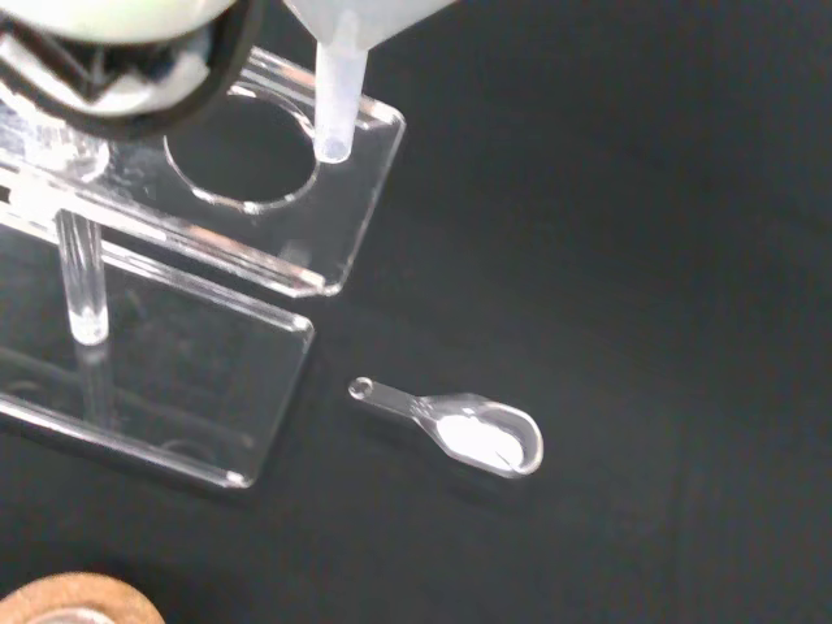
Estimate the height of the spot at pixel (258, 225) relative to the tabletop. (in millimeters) It's 183 millimeters up.
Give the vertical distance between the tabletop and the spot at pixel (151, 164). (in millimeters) Its height is 184 millimeters.
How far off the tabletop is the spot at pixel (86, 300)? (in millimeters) It's 32 millimeters up.
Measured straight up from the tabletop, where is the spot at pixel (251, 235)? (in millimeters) It's 182 millimeters up.
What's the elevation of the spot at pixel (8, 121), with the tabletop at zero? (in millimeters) It's 183 millimeters up.
